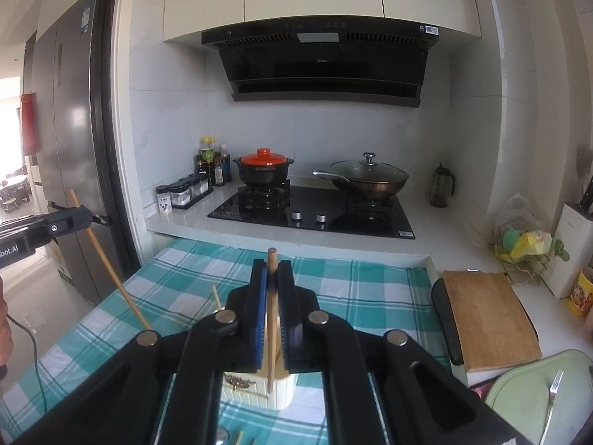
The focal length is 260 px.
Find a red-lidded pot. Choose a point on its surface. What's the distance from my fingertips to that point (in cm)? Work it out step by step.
Where the fingertips would meet: pixel (272, 268), depth ≈ 12.9 cm
Red-lidded pot: pixel (264, 168), depth ≈ 97.0 cm
Ahead = object depth - fingertip depth = 97.0 - 12.9 = 84.1 cm
Right of the fingertips ≈ -2.5 cm
Down from the fingertips ≈ -15.0 cm
Straight-line distance = √(ahead² + right² + down²) = √(84.1² + (-2.5)² + (-15.0)²) = 85.5 cm
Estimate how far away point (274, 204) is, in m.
1.01
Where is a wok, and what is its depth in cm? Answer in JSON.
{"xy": [367, 180], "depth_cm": 80.9}
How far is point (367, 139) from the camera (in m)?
1.13
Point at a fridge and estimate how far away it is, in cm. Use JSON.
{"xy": [80, 103], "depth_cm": 79.2}
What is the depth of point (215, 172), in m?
1.28
